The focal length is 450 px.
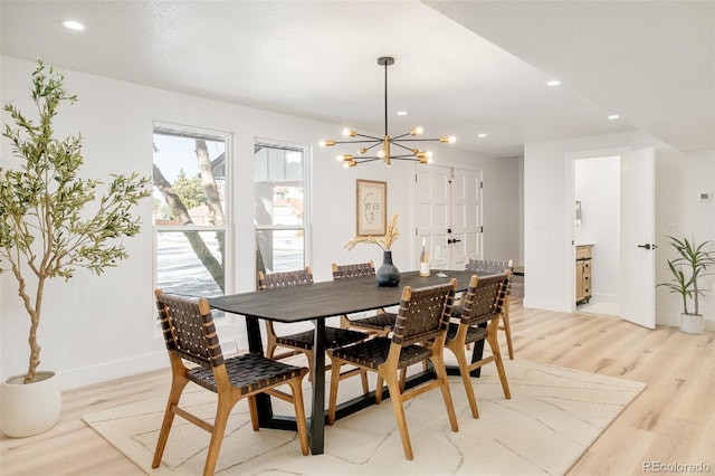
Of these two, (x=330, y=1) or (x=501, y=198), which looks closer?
(x=330, y=1)

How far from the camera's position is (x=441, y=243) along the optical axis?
7.00 meters

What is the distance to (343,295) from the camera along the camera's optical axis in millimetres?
2863

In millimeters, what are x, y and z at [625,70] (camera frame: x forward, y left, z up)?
(2447, -1445, 902)

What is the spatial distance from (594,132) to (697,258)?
6.25 ft

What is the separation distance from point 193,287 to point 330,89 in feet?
7.29

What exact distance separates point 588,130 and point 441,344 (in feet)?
14.2

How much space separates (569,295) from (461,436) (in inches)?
171

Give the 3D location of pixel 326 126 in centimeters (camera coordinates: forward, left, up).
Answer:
(527, 36, 129)

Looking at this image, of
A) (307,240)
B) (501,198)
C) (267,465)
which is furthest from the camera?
(501,198)

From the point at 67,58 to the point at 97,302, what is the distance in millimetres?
1814

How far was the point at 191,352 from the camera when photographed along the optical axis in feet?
7.18

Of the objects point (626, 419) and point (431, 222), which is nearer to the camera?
point (626, 419)

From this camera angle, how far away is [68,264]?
3.10m

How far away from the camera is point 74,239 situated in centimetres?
347

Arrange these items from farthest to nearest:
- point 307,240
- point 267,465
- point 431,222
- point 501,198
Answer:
point 501,198
point 431,222
point 307,240
point 267,465

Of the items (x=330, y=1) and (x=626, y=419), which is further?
(x=626, y=419)

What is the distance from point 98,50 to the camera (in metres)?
3.03

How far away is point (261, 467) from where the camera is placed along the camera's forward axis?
2.29m

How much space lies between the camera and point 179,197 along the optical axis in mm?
4195

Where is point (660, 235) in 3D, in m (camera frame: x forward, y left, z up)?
(5.59, -3.74, 0.03)

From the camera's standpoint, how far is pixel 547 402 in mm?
3080

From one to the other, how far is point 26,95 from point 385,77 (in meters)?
2.60
